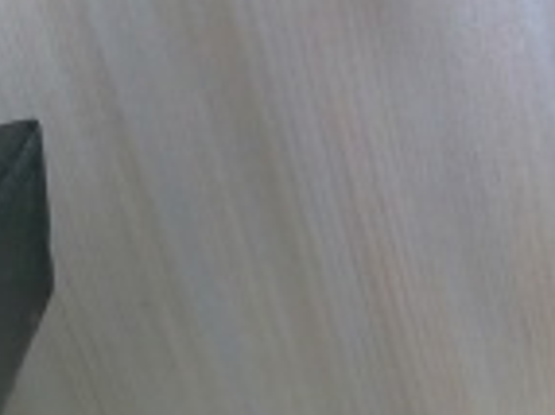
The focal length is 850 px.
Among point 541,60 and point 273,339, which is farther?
point 273,339

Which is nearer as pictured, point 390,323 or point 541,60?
point 541,60

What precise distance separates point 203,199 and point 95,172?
2.4 centimetres

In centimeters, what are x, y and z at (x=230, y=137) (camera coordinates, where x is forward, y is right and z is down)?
(17.6, -1.0, -1.5)

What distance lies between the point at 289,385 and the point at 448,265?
4.7 cm

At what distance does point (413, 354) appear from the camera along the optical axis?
196 mm

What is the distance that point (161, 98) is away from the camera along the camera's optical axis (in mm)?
173

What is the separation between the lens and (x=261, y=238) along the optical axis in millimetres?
185

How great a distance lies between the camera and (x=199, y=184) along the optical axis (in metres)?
0.180

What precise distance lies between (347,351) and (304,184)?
0.042 metres

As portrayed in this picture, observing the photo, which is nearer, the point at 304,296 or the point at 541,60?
the point at 541,60

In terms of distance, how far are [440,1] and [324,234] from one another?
55 millimetres

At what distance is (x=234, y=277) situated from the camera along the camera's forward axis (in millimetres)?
189

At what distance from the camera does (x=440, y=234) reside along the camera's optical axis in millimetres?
184

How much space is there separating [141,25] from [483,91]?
0.070 metres

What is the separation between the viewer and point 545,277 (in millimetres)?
187

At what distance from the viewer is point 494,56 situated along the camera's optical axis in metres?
0.167

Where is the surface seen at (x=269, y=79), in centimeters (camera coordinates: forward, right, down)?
(17.1, -0.2, -2.6)

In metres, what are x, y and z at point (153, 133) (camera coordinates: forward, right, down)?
(0.176, -0.026, -0.016)

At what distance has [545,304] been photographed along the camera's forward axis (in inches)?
7.48
